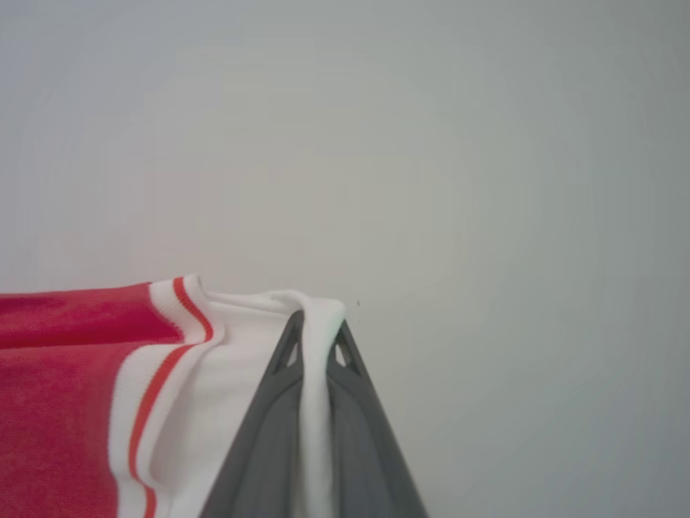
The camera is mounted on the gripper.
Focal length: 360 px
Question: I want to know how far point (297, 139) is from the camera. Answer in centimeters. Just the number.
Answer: 23.1

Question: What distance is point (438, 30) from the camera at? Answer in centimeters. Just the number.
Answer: 23.5

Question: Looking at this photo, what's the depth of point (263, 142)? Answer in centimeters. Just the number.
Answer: 23.1

